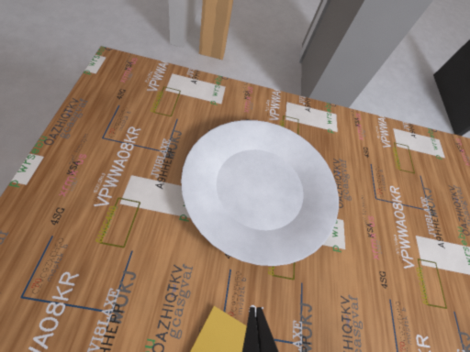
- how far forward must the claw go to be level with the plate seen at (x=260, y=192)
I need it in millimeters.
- 294 mm
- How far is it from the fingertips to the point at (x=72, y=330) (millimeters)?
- 274 mm
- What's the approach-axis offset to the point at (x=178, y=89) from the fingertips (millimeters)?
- 387 mm
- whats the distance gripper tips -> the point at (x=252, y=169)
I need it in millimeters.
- 319 mm
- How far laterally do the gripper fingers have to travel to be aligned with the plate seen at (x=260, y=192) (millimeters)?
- right: 22 mm
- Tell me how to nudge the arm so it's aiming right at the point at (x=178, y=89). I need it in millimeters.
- left: 123 mm, up: 184 mm
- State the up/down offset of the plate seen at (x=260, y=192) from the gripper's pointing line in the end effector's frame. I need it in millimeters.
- up: 7 mm
